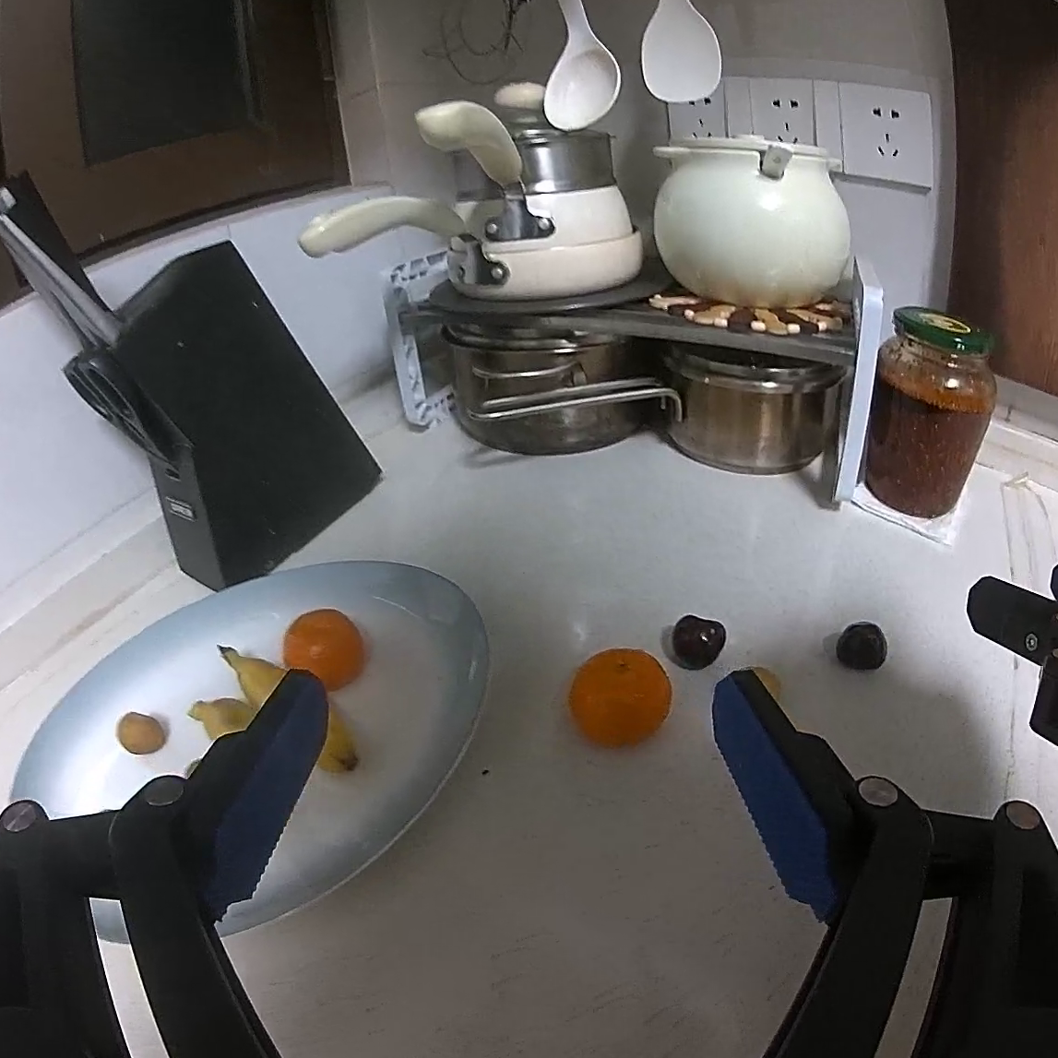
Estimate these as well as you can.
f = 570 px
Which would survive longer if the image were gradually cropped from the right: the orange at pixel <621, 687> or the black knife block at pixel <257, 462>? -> the black knife block
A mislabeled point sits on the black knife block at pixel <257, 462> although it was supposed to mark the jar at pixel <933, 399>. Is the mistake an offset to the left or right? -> left
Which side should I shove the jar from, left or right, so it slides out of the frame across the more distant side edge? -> right
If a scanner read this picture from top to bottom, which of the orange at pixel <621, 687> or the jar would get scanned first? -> the jar
